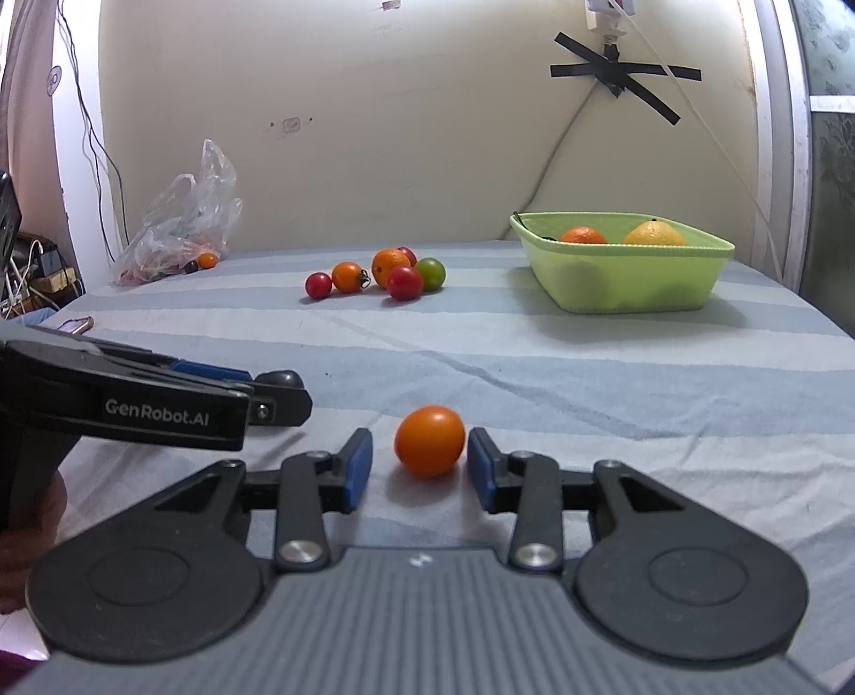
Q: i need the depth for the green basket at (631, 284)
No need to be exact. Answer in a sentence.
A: The distance between the lens and the green basket at (631, 284) is 24cm.
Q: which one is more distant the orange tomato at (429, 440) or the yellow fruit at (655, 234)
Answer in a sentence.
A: Between the orange tomato at (429, 440) and the yellow fruit at (655, 234), the more distant from the lens is the yellow fruit.
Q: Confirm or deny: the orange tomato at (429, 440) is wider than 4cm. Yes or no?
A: No.
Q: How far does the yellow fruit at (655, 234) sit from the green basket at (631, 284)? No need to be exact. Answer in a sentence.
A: Measured in 3D, the distance from the green basket at (631, 284) to the yellow fruit at (655, 234) is 5cm.
